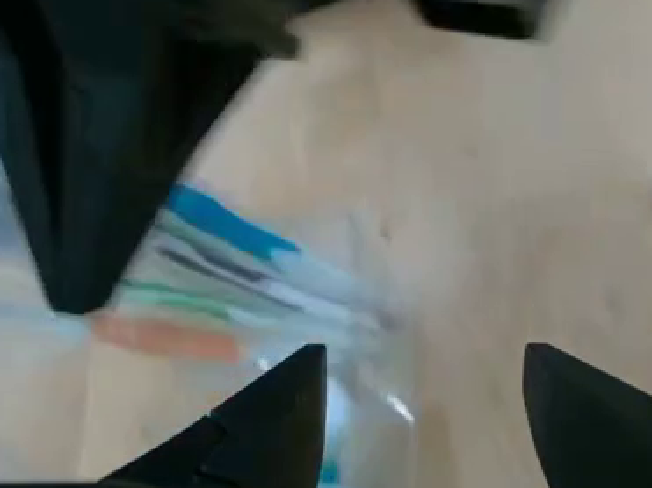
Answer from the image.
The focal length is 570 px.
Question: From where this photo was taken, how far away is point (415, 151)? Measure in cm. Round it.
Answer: Measured from the camera, point (415, 151) is 31 cm away.

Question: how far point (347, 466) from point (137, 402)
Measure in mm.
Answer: The actual distance between point (347, 466) and point (137, 402) is close to 121 mm.

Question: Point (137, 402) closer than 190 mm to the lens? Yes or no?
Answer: No

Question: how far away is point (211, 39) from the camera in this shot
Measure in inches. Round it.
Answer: Point (211, 39) sits 5 in from the camera.

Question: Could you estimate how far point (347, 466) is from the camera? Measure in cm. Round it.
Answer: From the lens, point (347, 466) is about 24 cm away.

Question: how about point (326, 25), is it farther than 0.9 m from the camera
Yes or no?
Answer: No

